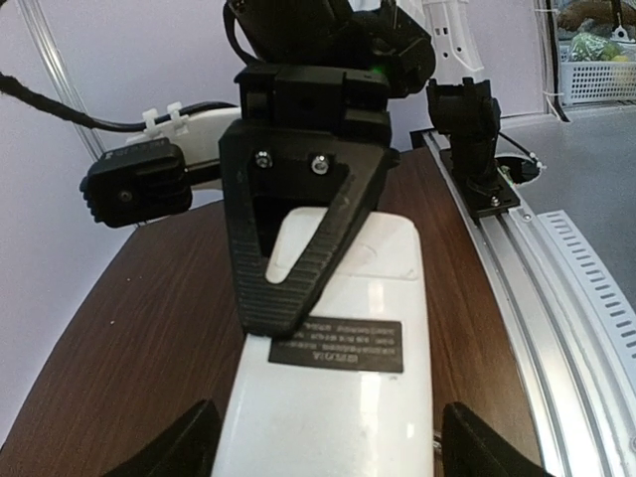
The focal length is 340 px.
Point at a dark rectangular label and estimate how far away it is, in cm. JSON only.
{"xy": [332, 343], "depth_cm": 8.8}
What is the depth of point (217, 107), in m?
0.149
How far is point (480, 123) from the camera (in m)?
0.353
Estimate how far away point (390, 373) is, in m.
0.082
